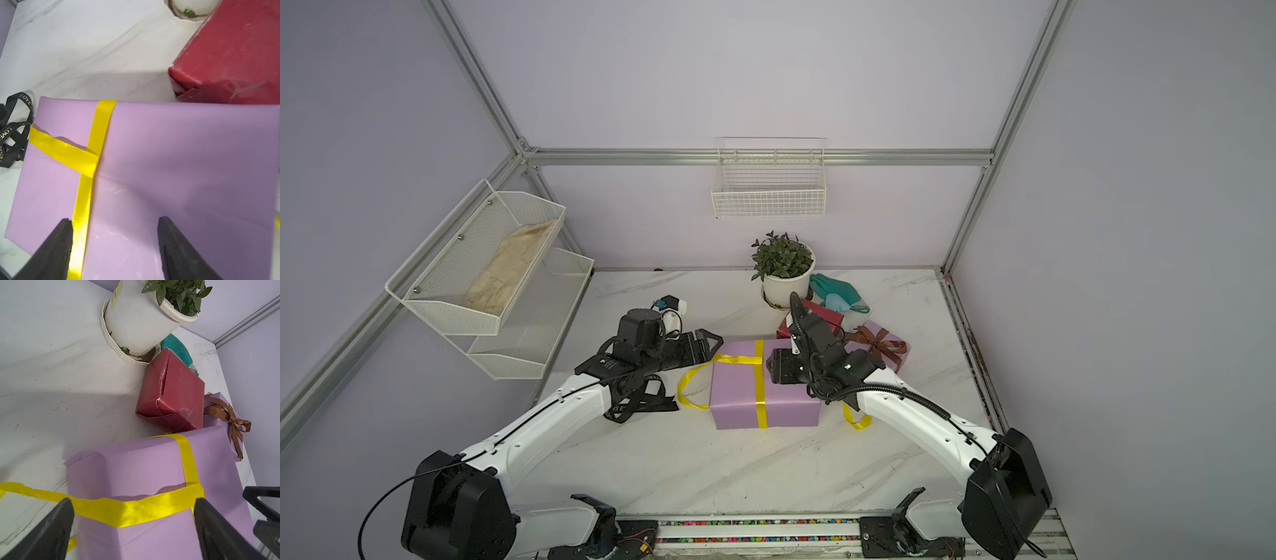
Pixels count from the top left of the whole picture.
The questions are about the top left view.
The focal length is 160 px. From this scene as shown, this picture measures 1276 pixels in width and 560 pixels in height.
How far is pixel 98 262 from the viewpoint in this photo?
0.13 m

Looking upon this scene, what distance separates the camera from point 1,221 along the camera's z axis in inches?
13.15

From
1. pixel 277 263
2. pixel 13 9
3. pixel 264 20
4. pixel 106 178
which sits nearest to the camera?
pixel 106 178

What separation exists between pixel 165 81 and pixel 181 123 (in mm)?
178

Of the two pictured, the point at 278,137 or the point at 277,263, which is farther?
the point at 277,263

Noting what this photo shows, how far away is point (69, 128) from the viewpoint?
0.16 metres

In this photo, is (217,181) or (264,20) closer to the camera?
(217,181)

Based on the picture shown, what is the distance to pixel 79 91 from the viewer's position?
33.9cm

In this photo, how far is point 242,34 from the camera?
19.1 cm

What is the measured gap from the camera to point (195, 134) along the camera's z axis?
12.7 cm

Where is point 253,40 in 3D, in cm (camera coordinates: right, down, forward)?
(11.7, -9.8, 18.7)

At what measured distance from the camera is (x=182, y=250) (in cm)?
7.2

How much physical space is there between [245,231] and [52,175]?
0.16 m

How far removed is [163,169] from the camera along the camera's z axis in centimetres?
12.7

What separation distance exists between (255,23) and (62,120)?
0.756 ft

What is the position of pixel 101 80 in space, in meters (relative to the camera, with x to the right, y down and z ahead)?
(-0.083, -0.120, 0.326)

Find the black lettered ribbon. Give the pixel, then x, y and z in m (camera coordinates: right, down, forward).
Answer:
(6, 135), at (-0.360, -0.011, 0.366)

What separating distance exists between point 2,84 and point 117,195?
1.845 ft
